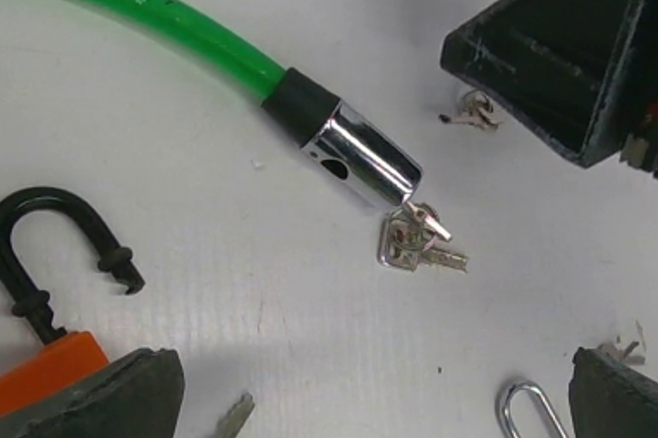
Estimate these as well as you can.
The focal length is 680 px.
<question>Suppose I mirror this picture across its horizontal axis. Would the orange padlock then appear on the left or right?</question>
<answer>left</answer>
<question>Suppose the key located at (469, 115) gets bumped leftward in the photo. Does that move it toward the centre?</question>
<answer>yes</answer>
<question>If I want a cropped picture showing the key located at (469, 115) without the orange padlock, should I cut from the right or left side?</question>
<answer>left</answer>
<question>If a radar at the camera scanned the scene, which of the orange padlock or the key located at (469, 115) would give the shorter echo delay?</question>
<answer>the orange padlock</answer>
